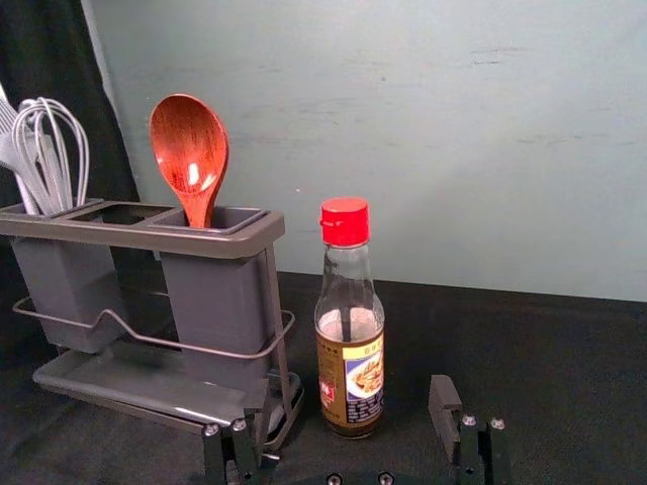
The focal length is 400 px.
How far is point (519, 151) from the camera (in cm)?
68.8
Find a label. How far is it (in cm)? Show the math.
Position in the image: (351, 366)
Edges: (319, 379), (382, 379)
Apparent span = 382 - 319 = 63 px
Actual span ≈ 4.4 cm
Depth = focal length × actual span / apparent span = 400 × 4.4 / 63 = 27.9 cm
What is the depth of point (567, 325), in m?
0.404
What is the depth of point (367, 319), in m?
0.258
